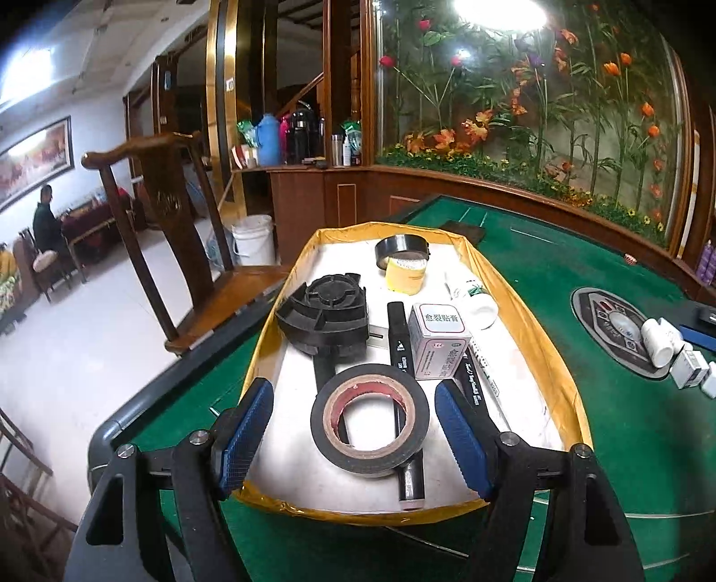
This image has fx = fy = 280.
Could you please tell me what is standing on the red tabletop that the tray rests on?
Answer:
The tabletop under the tray is actually green rather than red, and some small white containers stand on it at the right.
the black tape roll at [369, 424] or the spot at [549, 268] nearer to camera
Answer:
black tape roll at [369, 424]
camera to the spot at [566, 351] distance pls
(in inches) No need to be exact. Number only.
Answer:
8
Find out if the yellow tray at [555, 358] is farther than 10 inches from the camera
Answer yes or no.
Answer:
no
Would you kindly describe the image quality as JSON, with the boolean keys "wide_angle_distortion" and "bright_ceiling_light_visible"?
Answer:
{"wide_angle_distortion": true, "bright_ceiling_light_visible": true}
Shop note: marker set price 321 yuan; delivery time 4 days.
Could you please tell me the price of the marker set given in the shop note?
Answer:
The marker set is priced at 321 yuan.
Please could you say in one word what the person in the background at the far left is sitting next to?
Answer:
Table
